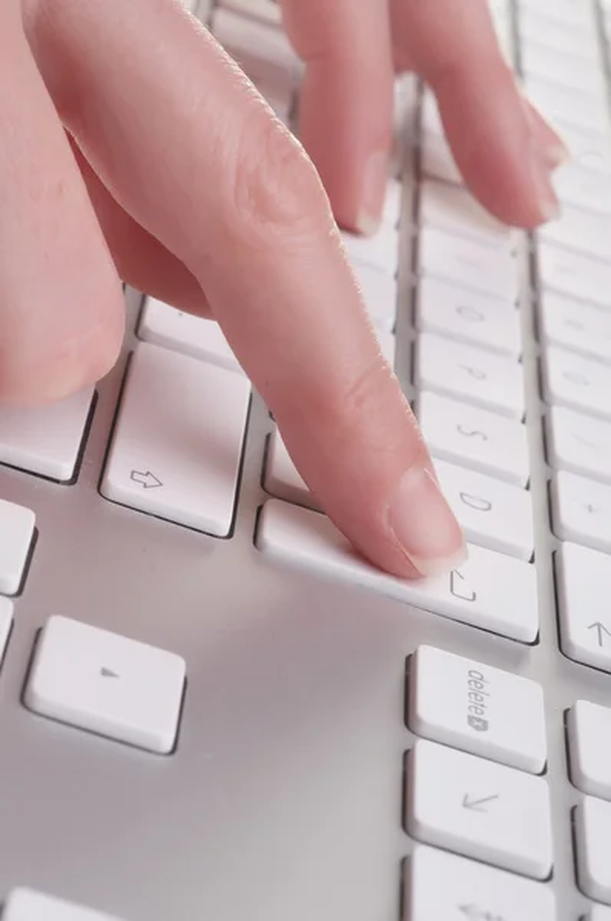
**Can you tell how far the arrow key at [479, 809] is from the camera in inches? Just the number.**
6.6

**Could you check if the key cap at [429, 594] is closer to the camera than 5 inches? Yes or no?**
No.

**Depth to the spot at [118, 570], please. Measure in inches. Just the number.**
6.9

